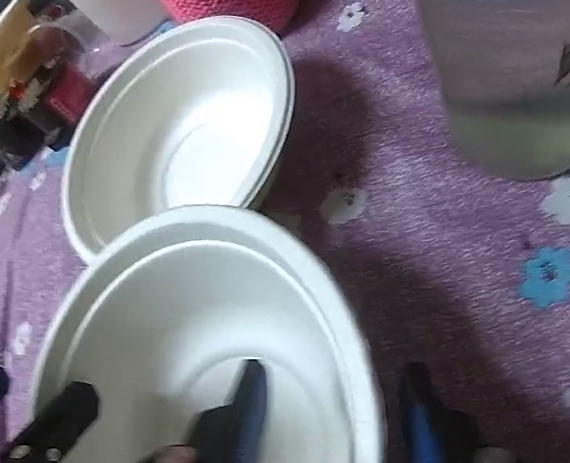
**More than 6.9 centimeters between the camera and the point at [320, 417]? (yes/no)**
yes

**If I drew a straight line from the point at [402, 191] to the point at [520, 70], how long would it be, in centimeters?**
Around 7.8 centimeters, point to point.

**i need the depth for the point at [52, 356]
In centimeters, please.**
About 16.3 centimeters from the camera.

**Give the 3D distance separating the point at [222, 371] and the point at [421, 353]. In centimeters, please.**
The distance is about 7.6 centimeters.

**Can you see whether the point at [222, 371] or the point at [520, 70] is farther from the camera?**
The point at [222, 371] is farther.

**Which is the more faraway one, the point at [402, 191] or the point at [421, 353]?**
The point at [402, 191], by depth.

